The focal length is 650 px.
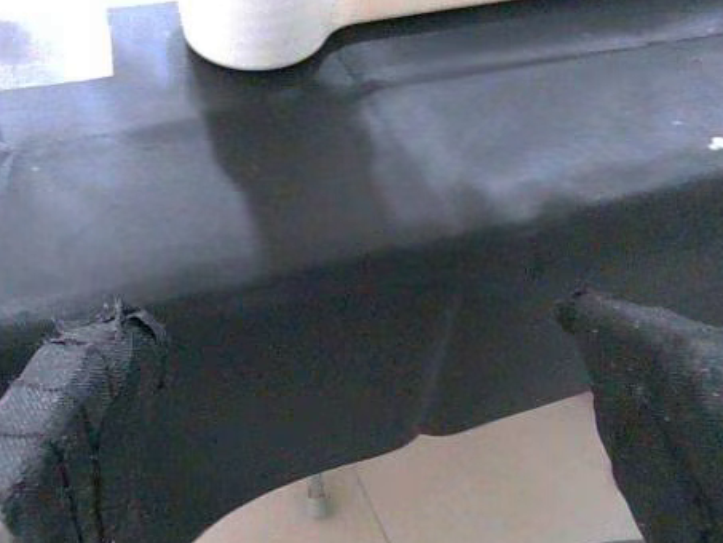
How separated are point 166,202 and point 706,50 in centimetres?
21.5

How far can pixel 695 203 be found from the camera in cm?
21.8

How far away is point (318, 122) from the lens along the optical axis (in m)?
0.217

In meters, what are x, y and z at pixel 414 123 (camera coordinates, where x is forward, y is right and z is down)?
(0.221, 0.017, -0.050)

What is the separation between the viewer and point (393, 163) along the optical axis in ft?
0.686

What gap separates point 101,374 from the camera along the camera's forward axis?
76 millimetres

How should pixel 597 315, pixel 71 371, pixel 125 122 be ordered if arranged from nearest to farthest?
pixel 71 371
pixel 597 315
pixel 125 122

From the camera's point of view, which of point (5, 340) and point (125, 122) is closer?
point (5, 340)

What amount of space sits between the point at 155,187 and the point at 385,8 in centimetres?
11.4

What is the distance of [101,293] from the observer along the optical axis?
171 mm

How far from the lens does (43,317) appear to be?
16.5cm

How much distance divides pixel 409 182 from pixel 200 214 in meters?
0.066

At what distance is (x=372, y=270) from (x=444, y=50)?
0.103 m

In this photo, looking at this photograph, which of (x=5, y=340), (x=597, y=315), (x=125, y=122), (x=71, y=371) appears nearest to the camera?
(x=71, y=371)

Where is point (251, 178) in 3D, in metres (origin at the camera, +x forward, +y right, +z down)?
(0.200, -0.035, -0.029)

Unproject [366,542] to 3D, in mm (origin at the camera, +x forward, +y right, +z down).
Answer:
(808, 4, 339)

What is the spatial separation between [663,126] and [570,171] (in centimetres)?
4.3

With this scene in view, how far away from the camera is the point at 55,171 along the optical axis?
19.5 centimetres

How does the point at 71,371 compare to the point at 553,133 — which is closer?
the point at 71,371

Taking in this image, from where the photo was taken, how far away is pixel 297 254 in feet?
0.613

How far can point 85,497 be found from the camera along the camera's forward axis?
0.233 ft

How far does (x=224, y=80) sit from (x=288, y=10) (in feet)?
0.111
